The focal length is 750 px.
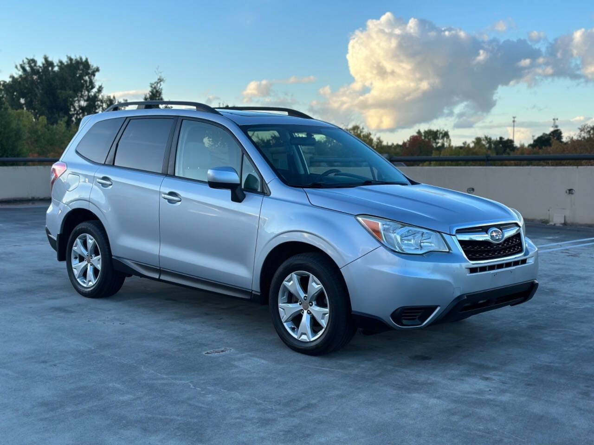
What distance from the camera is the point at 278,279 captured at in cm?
554

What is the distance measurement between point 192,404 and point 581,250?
827cm

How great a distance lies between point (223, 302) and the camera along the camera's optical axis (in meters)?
7.24

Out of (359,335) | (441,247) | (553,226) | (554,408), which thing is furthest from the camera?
(553,226)

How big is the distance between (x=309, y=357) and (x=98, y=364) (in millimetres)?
1486

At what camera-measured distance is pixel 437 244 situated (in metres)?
5.14

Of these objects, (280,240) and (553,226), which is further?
(553,226)

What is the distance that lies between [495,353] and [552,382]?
739mm

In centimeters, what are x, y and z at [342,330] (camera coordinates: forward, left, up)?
(523, -32, -76)

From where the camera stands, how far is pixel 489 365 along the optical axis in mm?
5230

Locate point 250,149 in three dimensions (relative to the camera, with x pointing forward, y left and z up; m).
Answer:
(6.00, 0.37, 0.59)

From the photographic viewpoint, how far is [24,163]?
3080 centimetres

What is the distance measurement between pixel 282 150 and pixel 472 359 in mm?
2247

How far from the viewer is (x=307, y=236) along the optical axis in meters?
5.38

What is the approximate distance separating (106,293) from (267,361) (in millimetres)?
2626

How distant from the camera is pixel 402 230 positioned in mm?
5113

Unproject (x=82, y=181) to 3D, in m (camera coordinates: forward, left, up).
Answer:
(7.39, 2.12, 0.41)

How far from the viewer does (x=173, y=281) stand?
21.5 ft

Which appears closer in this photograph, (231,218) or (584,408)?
(584,408)

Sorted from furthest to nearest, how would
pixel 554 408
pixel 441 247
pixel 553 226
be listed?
pixel 553 226 → pixel 441 247 → pixel 554 408

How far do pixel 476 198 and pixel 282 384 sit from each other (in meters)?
2.46

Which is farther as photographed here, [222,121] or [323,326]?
[222,121]

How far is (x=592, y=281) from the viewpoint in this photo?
8.50m
